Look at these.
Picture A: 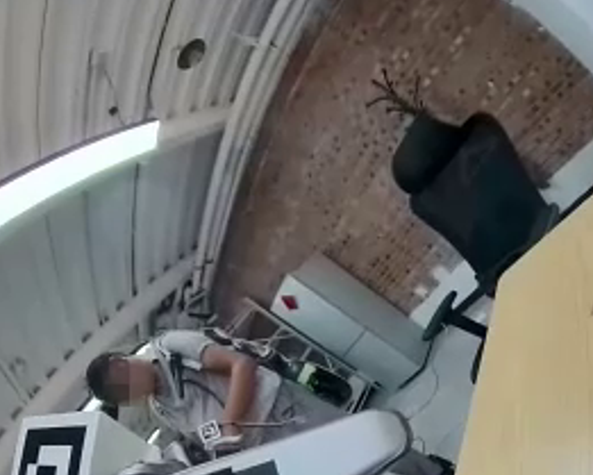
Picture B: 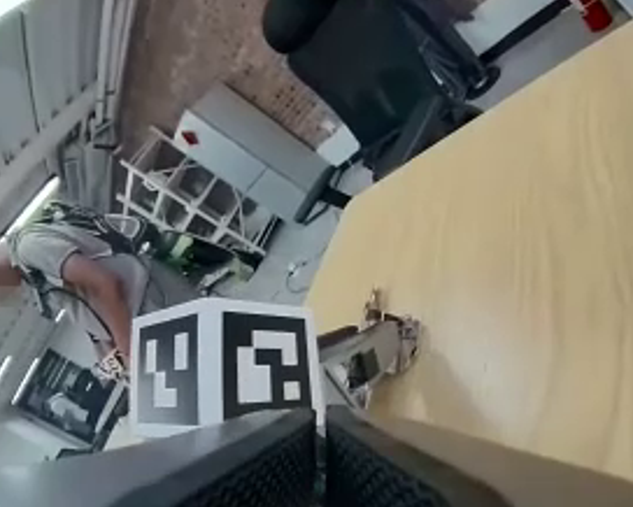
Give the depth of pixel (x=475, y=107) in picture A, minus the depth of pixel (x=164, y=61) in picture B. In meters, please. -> -0.70
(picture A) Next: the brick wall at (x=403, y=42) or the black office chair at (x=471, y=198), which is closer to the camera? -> black office chair
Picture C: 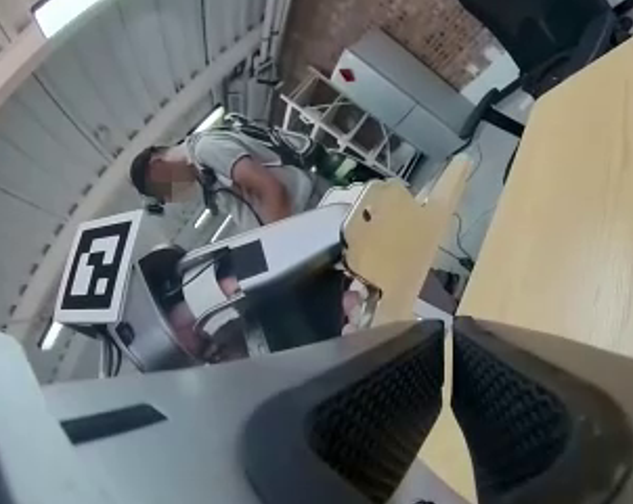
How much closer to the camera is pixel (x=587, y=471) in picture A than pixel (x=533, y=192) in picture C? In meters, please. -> 0.19
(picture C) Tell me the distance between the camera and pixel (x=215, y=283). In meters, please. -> 0.18
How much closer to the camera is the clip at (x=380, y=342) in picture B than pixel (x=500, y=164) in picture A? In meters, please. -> 0.73
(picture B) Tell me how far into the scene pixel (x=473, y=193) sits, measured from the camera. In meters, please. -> 0.35
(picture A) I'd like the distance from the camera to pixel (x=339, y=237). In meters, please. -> 3.47
